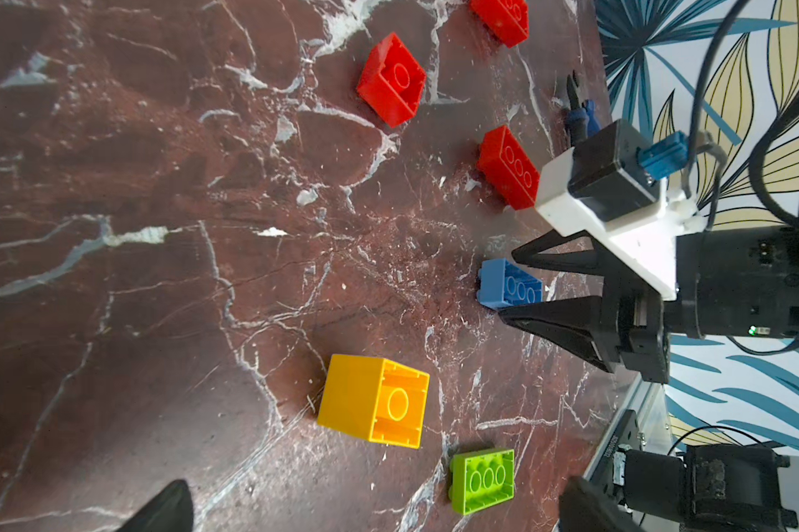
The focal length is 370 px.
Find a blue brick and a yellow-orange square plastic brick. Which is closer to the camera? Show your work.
Blue brick: at (512, 286), depth ≈ 28.7 cm
Yellow-orange square plastic brick: at (375, 390), depth ≈ 15.8 cm
Compare the depths: 15.8 < 28.7
Closer: yellow-orange square plastic brick
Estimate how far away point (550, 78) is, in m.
0.435
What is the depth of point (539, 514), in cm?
32.9
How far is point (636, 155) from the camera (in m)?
0.172
